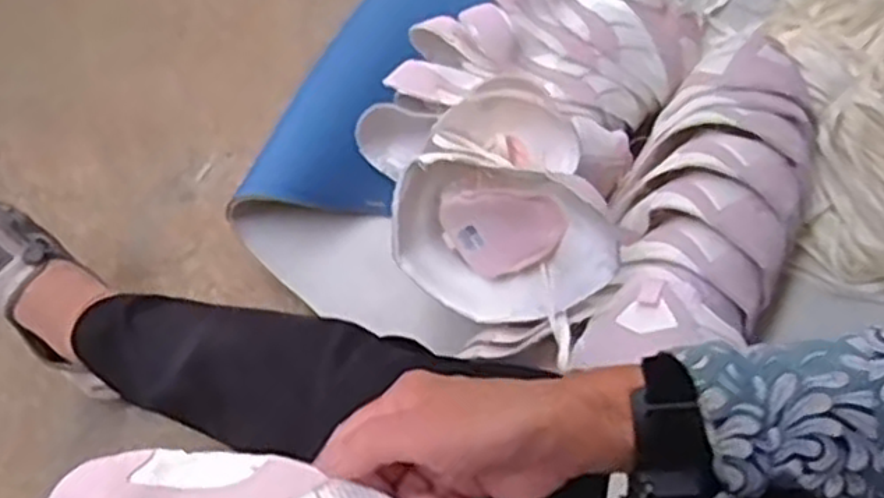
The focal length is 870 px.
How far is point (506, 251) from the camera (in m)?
0.646
